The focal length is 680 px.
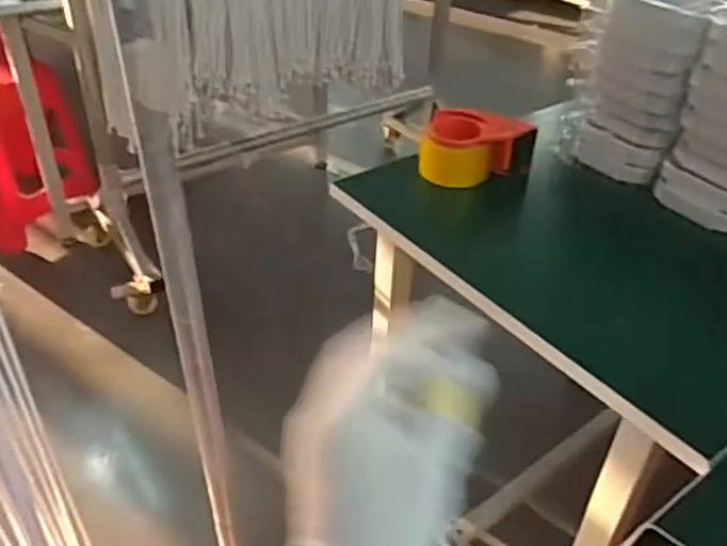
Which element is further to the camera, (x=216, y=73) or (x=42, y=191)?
(x=42, y=191)

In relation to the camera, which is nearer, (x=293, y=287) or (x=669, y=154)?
(x=669, y=154)

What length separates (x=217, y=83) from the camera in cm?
171.6

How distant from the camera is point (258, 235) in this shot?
262.0cm

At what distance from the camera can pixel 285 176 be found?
2.572 metres

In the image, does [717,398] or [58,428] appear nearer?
[717,398]

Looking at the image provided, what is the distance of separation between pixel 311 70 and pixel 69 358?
3.272 feet

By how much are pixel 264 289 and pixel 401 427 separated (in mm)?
2407

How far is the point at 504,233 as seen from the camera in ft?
3.421

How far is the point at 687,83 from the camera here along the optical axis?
0.864 m

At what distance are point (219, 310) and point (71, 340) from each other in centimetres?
98.7

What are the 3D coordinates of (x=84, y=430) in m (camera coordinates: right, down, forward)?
(-0.709, 0.400, 1.726)

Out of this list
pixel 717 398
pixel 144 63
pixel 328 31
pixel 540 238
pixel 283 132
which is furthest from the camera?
pixel 283 132

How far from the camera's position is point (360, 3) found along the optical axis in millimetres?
1872

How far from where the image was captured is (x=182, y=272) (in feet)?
1.851

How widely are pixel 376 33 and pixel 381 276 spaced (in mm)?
1143

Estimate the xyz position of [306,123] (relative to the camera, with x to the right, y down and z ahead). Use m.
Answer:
(-0.185, -0.485, 2.198)

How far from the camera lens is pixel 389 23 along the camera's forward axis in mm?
1944

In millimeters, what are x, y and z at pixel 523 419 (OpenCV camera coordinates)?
(343, 313, 1450)

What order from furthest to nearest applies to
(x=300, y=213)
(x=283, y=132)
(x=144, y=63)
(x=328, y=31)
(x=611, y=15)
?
(x=300, y=213), (x=283, y=132), (x=328, y=31), (x=144, y=63), (x=611, y=15)

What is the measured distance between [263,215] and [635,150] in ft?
5.910

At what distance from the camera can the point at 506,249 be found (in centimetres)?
104.2
